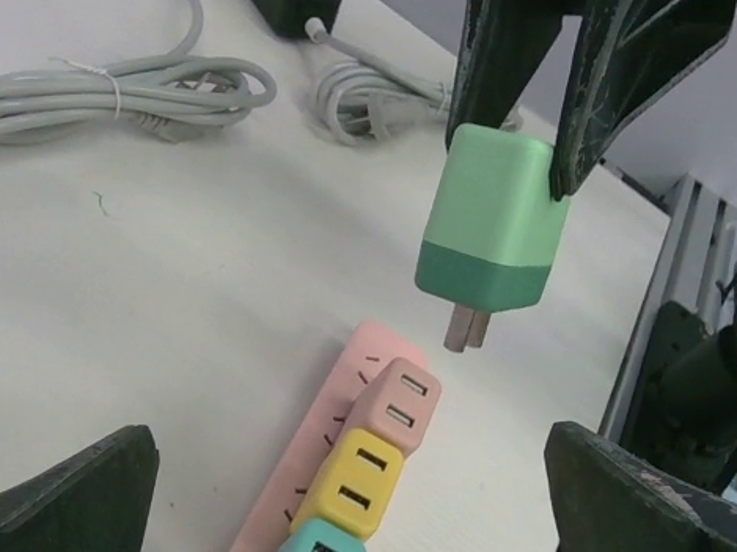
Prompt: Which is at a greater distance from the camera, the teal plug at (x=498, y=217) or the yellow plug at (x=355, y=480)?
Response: the yellow plug

